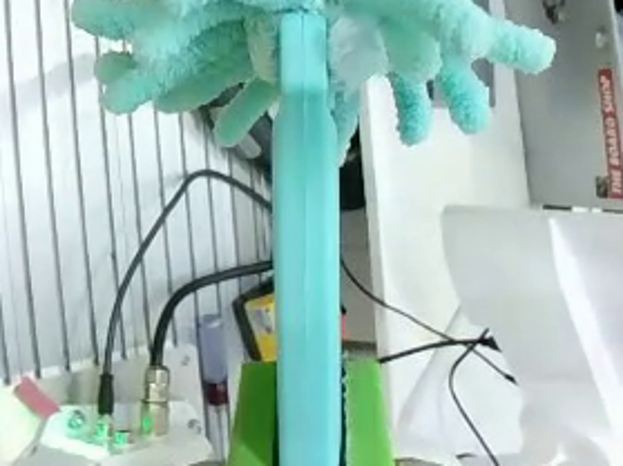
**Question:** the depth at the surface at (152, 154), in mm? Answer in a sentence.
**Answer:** The distance from the camera to the surface at (152, 154) is 746mm.

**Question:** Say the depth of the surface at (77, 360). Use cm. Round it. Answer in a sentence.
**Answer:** Seen from the camera, the surface at (77, 360) lies at a depth of 68cm.

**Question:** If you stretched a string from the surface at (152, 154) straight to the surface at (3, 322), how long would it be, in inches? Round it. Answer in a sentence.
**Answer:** The surface at (152, 154) and the surface at (3, 322) sit about 8in from each other.

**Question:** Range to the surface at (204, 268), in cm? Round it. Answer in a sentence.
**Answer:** The distance between the lens and the surface at (204, 268) is 78cm.

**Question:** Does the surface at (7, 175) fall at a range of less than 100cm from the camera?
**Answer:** yes

